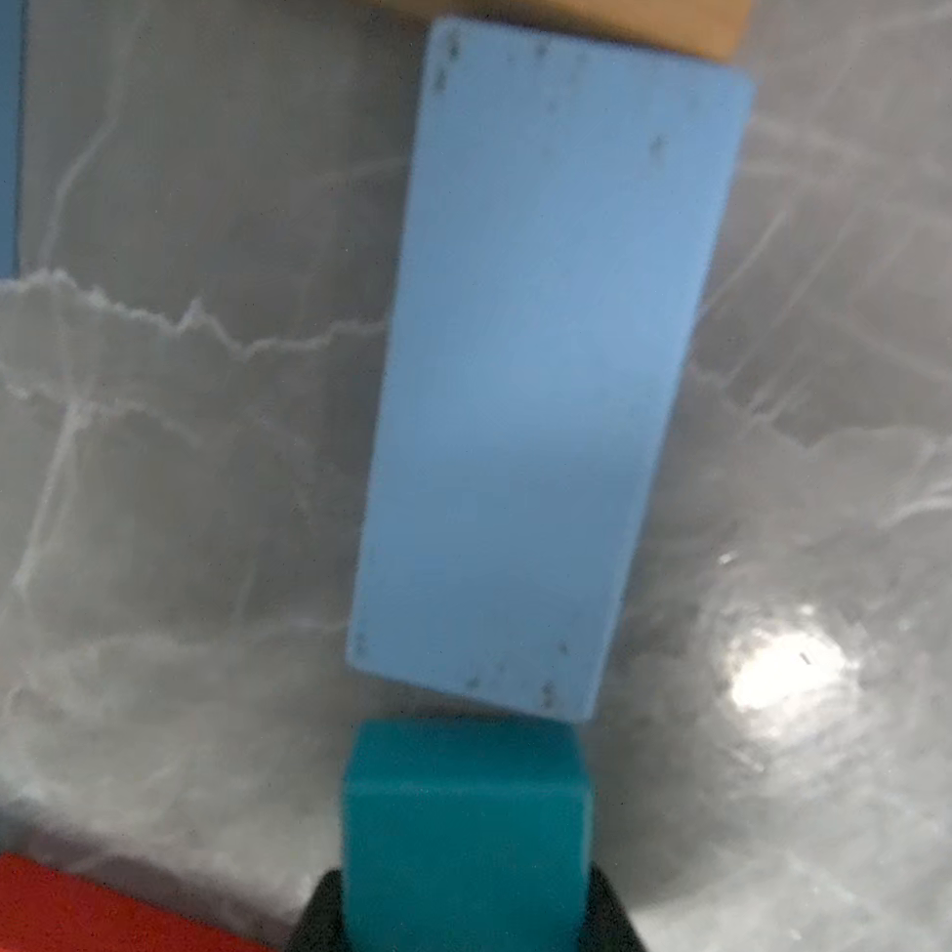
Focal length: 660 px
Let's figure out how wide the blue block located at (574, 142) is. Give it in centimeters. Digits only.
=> 2.8
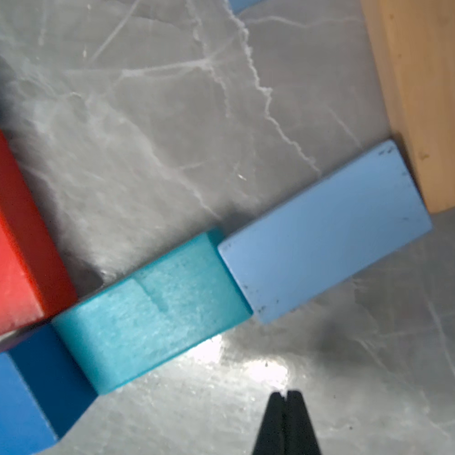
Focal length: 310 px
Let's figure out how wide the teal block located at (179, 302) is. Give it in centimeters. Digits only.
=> 2.9
